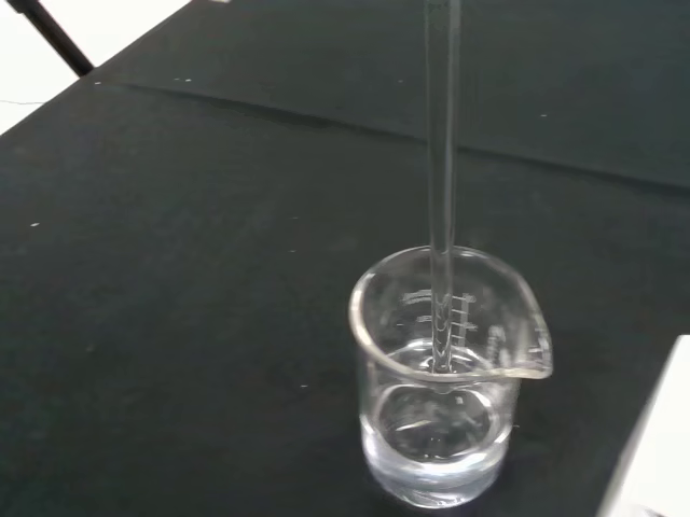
So how far away from us is the surface at 391,268 in this picture in centimeters?
=> 26.1
So how far away from us is the surface at 143,418 in this picture in centimeters?
=> 32.4
Estimate the distance that separates the surface at 143,418 and the surface at 391,268. In centimeters, please.
=> 15.3
How far back from the lens is the surface at 225,336 in centimeters?
=> 35.8
